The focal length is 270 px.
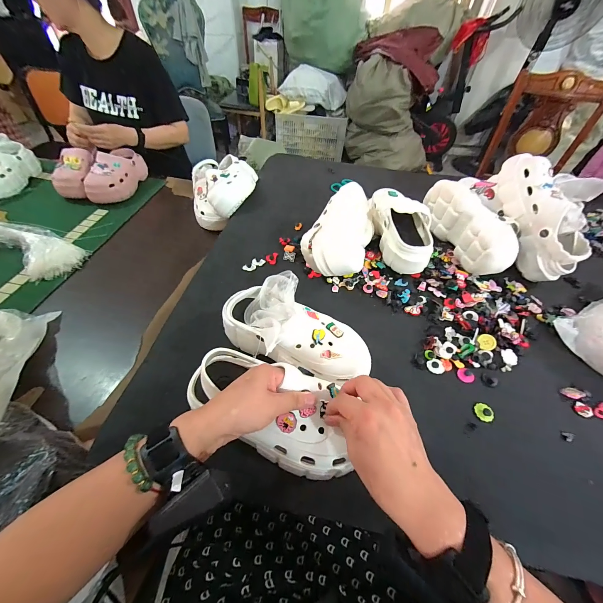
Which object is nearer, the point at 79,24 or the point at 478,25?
the point at 79,24

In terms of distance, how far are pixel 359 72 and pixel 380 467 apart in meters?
2.52

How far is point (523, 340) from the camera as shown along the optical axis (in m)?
0.49

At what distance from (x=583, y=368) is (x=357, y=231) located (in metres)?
0.47

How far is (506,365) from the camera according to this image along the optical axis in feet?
1.50

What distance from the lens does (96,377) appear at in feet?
1.73

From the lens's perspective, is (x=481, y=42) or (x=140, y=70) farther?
(x=481, y=42)

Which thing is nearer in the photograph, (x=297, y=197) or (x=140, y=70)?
(x=297, y=197)

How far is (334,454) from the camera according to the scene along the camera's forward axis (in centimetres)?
31.6

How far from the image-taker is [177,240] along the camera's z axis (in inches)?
34.05

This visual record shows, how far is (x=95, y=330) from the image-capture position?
0.61 m

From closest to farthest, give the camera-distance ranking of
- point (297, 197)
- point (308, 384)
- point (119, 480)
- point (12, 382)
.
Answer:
point (119, 480) < point (308, 384) < point (12, 382) < point (297, 197)

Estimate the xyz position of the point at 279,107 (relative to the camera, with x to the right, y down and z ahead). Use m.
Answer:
(-0.186, -1.619, 2.250)

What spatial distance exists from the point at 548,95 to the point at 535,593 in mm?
1887

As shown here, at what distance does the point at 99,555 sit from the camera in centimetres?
23.4

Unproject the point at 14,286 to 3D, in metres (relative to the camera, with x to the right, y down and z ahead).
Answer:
(-0.700, -0.036, 0.657)

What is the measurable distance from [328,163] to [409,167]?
176.0cm

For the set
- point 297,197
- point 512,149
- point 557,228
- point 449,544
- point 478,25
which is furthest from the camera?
point 478,25

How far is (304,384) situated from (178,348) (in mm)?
282

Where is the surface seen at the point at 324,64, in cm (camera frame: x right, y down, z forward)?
(19.1, -193.3, 219.3)

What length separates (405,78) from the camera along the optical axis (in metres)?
1.86

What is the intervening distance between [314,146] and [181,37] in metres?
1.21

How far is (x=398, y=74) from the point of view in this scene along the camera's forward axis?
185.8cm
